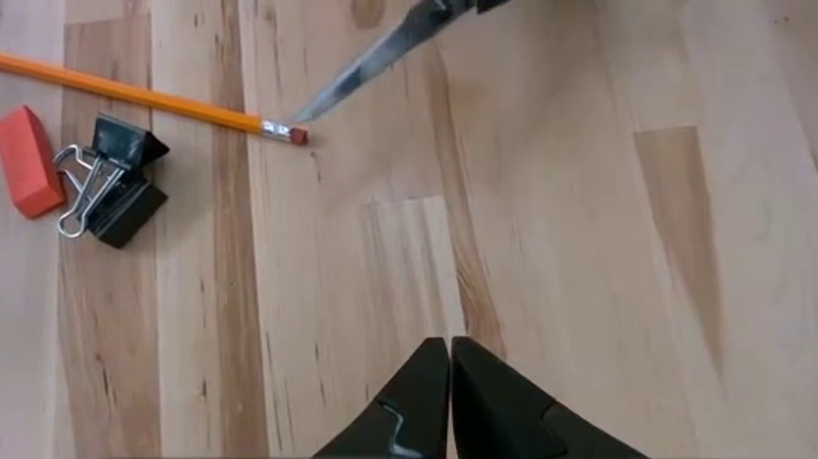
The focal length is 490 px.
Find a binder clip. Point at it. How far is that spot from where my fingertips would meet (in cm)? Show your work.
Where the fingertips would meet: at (457, 364), depth ~ 11.0 cm
Binder clip: at (120, 199), depth ~ 20.9 cm
Forward = object depth - fingertip depth = 20.9 - 11.0 = 9.9 cm
Right of the fingertips ~ -13.5 cm
Down from the fingertips ~ -5.2 cm
Distance = sqrt(forward**2 + right**2 + down**2) = sqrt(9.9**2 + (-13.5)**2 + (-5.2)**2) = 17.5 cm
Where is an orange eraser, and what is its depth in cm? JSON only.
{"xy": [25, 151], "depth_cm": 21.6}
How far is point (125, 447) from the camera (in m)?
0.19
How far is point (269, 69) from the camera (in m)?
0.23
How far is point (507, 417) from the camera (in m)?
0.07
